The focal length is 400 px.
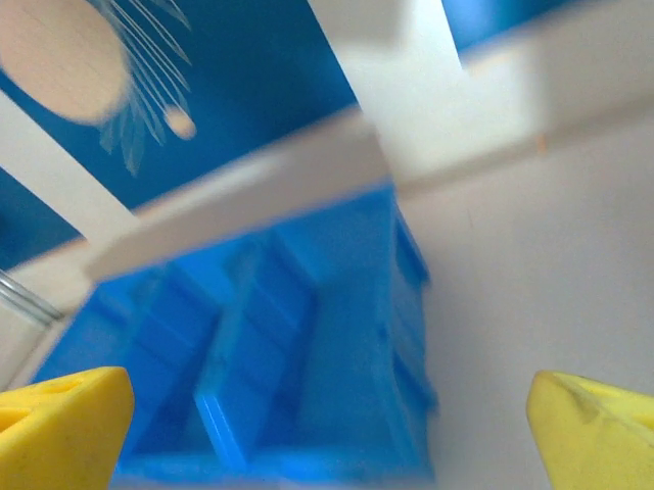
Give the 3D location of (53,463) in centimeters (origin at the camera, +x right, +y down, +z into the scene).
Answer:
(-4.8, 3.8, 7.0)

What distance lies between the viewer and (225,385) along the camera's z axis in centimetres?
31.7

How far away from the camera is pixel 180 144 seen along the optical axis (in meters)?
0.560

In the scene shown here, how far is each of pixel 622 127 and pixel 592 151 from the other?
0.046m

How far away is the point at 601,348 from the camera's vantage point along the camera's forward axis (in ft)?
0.988

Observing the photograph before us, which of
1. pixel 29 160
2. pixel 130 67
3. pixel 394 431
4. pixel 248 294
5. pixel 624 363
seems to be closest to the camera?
pixel 394 431

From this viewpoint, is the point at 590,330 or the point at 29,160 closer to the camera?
the point at 590,330

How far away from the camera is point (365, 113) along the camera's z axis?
0.504 meters

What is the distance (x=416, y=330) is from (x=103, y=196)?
21.24 inches

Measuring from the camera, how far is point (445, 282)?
416 mm

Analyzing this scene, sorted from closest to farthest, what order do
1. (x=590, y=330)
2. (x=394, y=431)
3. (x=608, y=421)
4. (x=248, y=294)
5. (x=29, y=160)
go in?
1. (x=608, y=421)
2. (x=394, y=431)
3. (x=590, y=330)
4. (x=248, y=294)
5. (x=29, y=160)

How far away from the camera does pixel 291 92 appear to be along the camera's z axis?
49.4 centimetres

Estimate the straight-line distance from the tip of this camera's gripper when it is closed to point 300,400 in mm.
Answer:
327

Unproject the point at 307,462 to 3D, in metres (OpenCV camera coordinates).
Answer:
(-0.013, 0.161, 0.294)

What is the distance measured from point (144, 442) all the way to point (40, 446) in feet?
1.316

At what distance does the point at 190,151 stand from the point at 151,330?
25.6cm

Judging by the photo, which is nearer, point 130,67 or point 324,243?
point 324,243

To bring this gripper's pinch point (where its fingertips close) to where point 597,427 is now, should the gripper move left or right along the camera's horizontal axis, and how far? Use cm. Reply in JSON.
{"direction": "right", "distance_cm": 4.8}

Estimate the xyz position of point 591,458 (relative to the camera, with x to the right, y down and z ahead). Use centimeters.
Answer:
(4.9, 4.0, 7.4)

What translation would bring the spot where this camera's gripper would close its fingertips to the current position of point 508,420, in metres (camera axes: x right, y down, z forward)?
(0.136, 0.098, 0.205)

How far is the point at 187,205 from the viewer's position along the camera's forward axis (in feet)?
2.083

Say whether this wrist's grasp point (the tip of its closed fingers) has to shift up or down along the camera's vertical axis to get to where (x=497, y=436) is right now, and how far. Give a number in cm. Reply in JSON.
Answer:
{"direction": "down", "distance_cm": 10.8}

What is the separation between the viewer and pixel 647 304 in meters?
0.307

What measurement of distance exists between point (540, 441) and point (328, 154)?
49.0 centimetres

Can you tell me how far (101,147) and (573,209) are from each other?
60.7 centimetres

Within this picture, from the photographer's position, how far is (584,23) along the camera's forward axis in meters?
0.414

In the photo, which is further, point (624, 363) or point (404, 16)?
point (404, 16)
